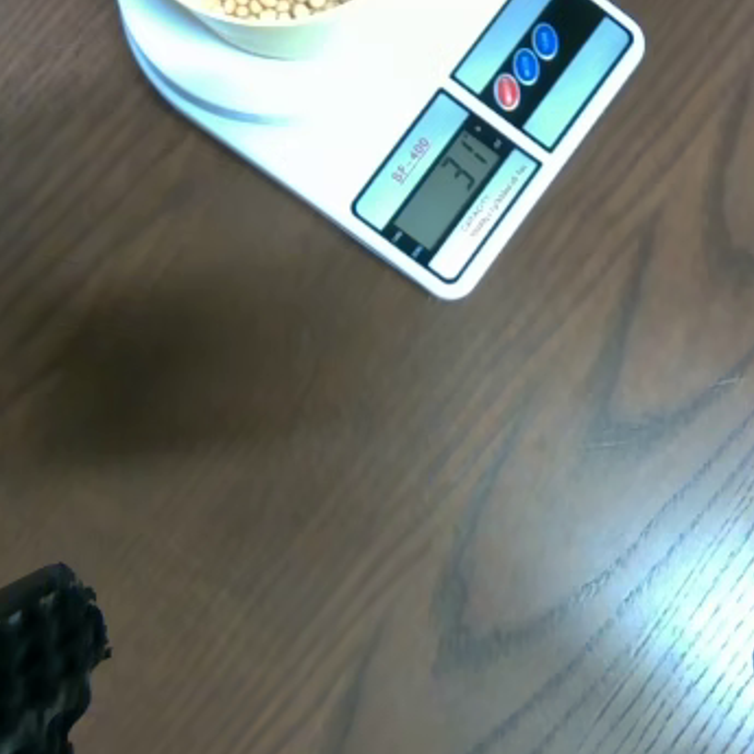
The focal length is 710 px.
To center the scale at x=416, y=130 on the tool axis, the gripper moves 0.8cm to the left and 3.0cm up.
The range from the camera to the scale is 30.5cm.
